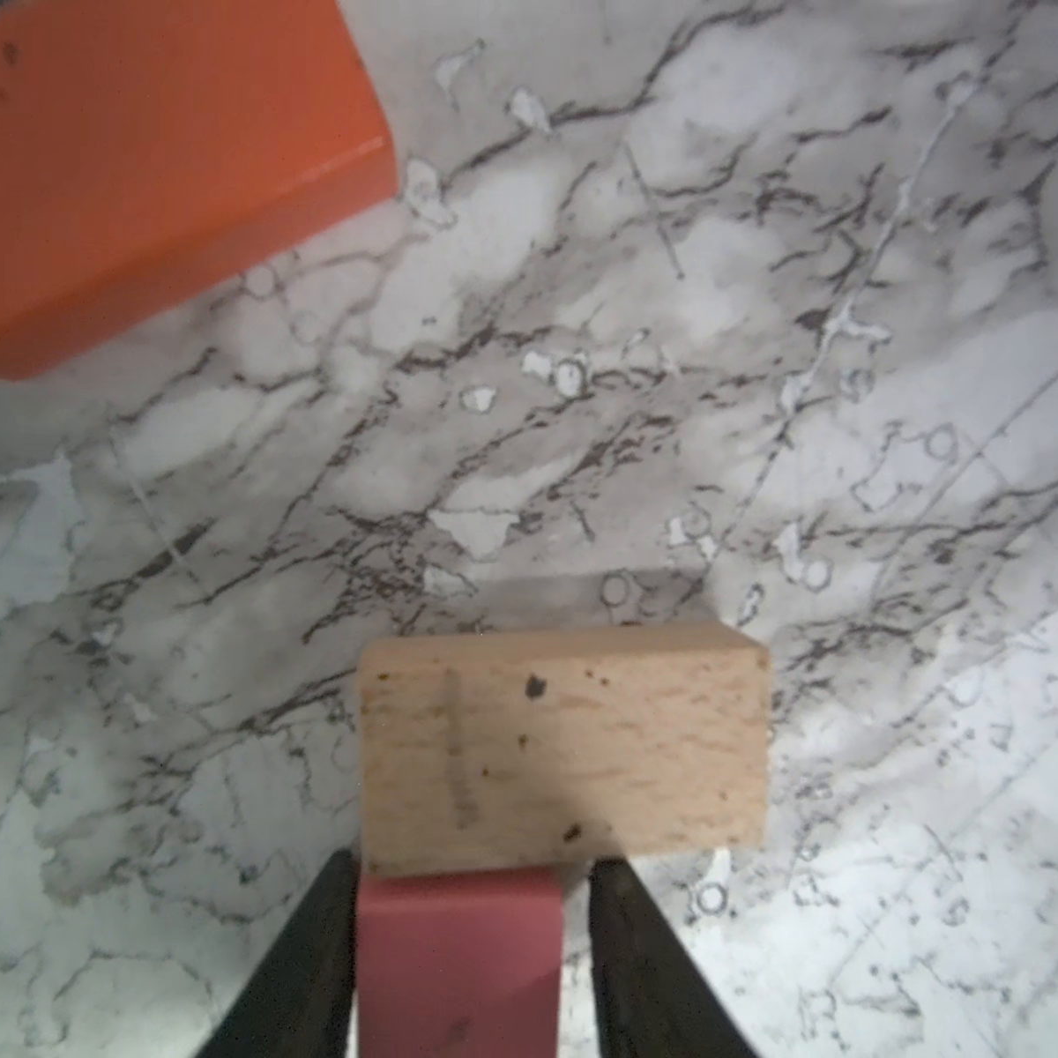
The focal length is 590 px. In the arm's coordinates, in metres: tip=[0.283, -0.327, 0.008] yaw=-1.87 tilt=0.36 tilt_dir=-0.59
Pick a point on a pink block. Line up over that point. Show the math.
Pink block: pixel (458, 954)
Where the gripper would land: (466, 885)
Gap right in the picture ≈ -0.002 m
Gap up in the picture ≈ -0.004 m
Picture right, in the arm's axes = (cos(yaw), sin(yaw)) = (cos(-1.87), sin(-1.87)) = (-0.295, -0.956)
Picture up, in the arm's axes = (-sin(yaw), cos(yaw)) = (0.956, -0.295)
Move = gap right * picture right + gap up * picture up = -0.002 * (-0.295, -0.956) + (-0.004) * (0.956, -0.295) = (-0.003, 0.003) m
New position = tip + move = (0.283, -0.327) + (-0.003, 0.003) = (0.280, -0.324) m
Length of the move = sqrt((-0.003)^2 + 0.003^2) = 0.004 m
Lined up before the move (within 0.02 m)? 0.004 < 0.02, so yes
